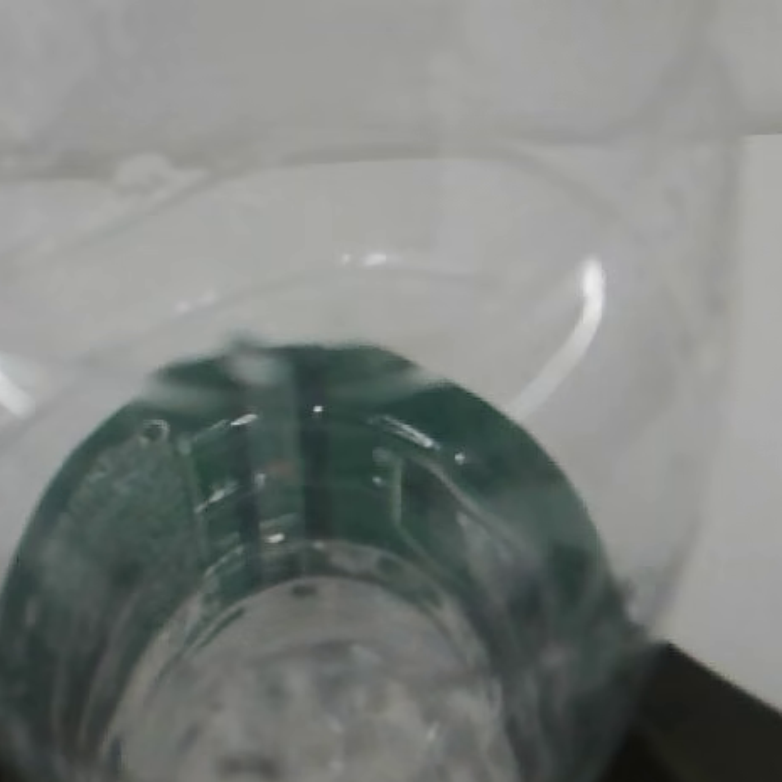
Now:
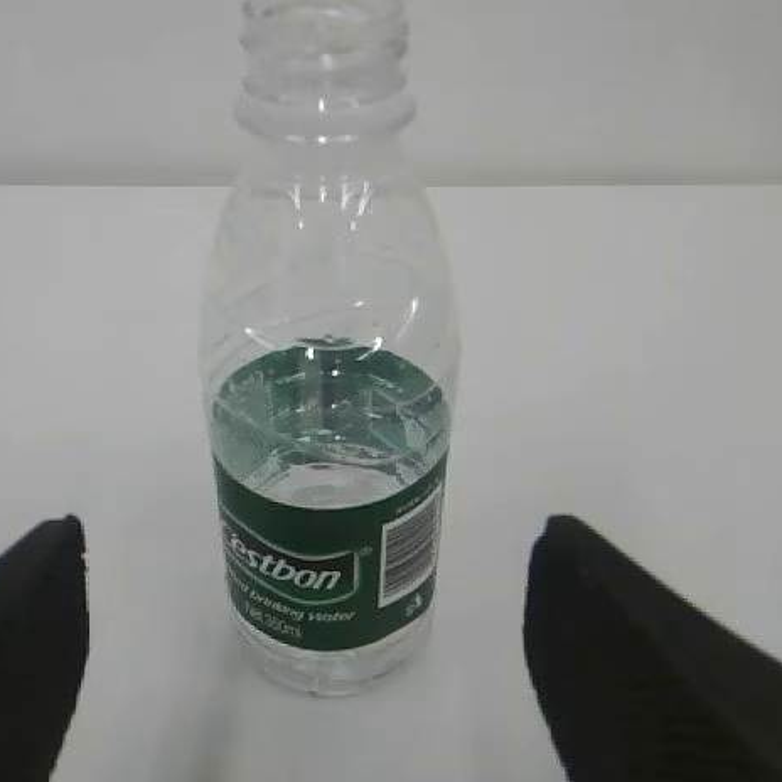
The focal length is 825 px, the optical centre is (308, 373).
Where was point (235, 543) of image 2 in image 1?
out of view
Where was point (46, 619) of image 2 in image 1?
on the gripper
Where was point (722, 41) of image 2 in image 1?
out of view
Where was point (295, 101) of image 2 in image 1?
out of view
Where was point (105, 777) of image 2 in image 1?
out of view
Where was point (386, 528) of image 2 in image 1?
out of view
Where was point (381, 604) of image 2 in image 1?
out of view
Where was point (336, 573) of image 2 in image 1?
out of view
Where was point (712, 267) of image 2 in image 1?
out of view
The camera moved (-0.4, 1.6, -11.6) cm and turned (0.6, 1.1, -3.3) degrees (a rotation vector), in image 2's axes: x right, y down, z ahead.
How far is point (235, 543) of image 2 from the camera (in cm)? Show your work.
Same point in image 1: out of view, so can't triangulate
Depth by eye ≈ 20.4 cm
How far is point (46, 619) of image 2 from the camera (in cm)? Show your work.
Same point in image 1: it moves with the camera, so can't triangulate
Depth by eye ≈ 9.9 cm
